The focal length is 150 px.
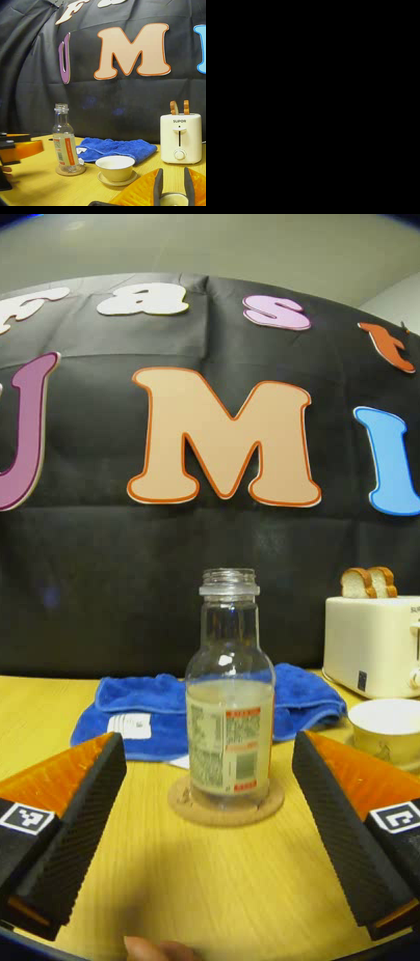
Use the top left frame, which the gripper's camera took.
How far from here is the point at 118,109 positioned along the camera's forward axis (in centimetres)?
69.4

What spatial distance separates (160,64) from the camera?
1.902 ft

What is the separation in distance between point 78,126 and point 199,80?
0.720 meters

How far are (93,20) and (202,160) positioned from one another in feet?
3.377

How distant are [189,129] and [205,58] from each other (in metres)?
0.411

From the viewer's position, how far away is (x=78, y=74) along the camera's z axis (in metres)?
0.802

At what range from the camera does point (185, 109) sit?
0.413 metres

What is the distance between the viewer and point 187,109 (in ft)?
1.339

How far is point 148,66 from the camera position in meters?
0.605

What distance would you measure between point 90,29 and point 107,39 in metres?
0.205

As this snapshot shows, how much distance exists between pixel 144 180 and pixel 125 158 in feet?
0.768

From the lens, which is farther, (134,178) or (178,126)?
(178,126)

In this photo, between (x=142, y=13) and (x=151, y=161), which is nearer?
(x=151, y=161)

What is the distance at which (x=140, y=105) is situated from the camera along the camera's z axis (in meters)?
0.634

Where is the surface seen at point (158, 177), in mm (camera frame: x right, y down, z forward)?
(44, 80, 108)

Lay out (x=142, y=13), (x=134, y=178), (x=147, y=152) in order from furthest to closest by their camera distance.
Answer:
(x=142, y=13) → (x=147, y=152) → (x=134, y=178)

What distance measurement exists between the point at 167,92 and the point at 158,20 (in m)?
0.452

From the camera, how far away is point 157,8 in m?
0.603

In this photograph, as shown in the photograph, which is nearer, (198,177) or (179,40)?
(198,177)

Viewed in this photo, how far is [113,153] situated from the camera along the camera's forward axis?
456 mm

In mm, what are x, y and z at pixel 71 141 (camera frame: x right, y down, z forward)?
(-94, 110, 372)

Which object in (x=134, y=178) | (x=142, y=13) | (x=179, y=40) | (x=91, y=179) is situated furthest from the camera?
(x=142, y=13)

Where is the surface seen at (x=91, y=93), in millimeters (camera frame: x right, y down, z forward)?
(-62, -54, 762)
